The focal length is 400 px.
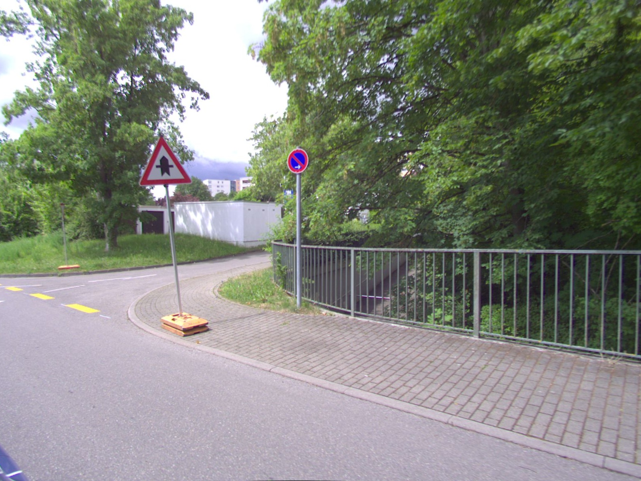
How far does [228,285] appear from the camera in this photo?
33.2ft

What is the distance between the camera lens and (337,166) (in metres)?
7.88

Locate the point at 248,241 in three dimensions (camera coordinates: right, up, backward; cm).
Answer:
(-463, -7, -2550)

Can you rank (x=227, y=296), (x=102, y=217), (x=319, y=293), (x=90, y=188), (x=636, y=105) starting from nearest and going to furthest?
(x=636, y=105), (x=319, y=293), (x=227, y=296), (x=102, y=217), (x=90, y=188)

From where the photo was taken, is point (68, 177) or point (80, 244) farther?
point (80, 244)

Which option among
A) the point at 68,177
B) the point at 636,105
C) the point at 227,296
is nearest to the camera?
the point at 636,105

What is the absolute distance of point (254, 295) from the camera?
8.33 meters

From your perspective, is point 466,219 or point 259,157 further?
point 259,157

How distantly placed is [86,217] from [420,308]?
21770 millimetres

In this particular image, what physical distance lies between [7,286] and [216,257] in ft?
33.9

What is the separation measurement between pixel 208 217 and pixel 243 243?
10.8 ft

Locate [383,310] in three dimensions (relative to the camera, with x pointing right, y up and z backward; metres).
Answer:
(2.92, -3.13, -18.69)

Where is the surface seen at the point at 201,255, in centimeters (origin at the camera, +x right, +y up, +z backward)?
(-644, -78, -2137)

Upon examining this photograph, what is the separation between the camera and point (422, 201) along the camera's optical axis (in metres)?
9.24

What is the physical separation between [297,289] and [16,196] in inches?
1404

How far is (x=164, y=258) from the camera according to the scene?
19.6m

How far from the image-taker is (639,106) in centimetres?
431

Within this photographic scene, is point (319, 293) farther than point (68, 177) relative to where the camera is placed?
No

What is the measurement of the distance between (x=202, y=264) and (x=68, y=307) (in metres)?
10.6

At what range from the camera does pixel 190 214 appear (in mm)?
26806

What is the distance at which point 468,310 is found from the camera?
8.74 metres

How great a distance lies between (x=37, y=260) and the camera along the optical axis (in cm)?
1946

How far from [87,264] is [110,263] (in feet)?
3.14
